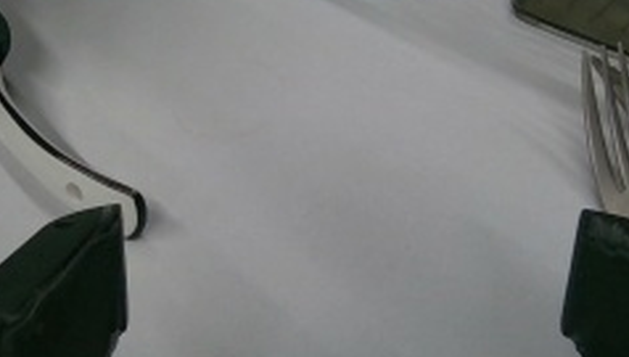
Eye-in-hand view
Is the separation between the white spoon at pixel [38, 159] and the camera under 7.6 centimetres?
nope
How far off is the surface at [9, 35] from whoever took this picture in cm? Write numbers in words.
twenty centimetres
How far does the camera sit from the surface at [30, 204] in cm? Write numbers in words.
seventeen centimetres
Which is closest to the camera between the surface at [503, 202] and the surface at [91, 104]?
the surface at [503, 202]
